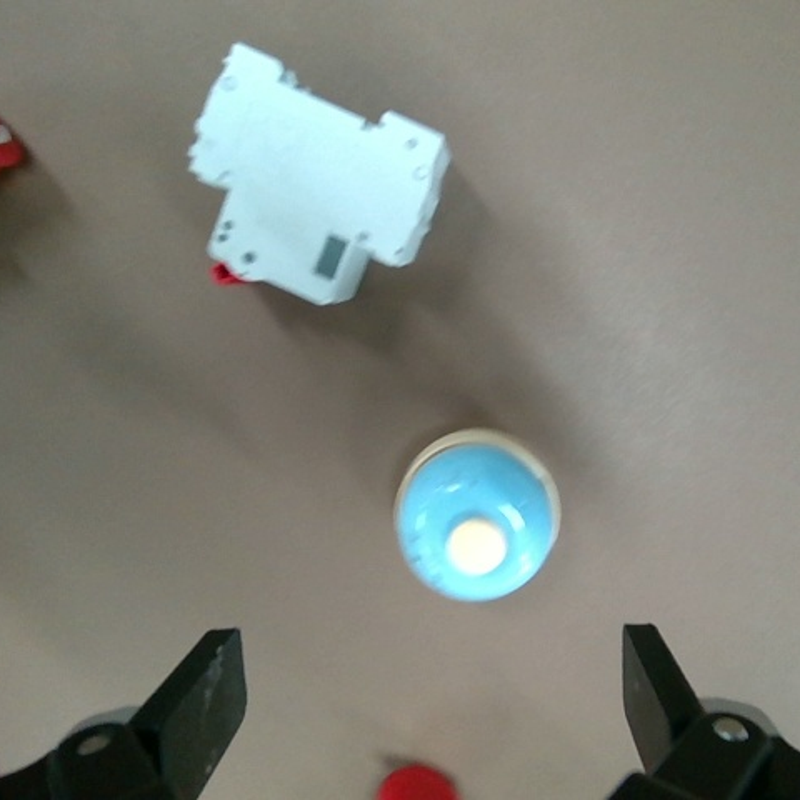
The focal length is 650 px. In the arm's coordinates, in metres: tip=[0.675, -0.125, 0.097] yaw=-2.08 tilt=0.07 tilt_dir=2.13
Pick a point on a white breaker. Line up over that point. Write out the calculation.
White breaker: at (332, 190)
Spot straight below the gripper: (448, 542)
Error right in the picture ≈ -0.035 m
Error up in the picture ≈ 0.119 m
Picture right, in the arm's axes = (cos(yaw), sin(yaw)) = (cos(-2.08), sin(-2.08)) = (-0.487, -0.873)
Picture up, in the arm's axes = (-sin(yaw), cos(yaw)) = (0.873, -0.487)
Move = error right × picture right + error up × picture up = -0.035 × (-0.487, -0.873) + 0.119 × (0.873, -0.487) = (0.121, -0.027) m
Goal = tip + move = (0.675, -0.125) + (0.121, -0.027) = (0.796, -0.152) m
Distance to move = √(0.121² + (-0.027)²) = 0.124 m
Already lined up (within 0.02 m)? 0.124 ≥ 0.02, so no
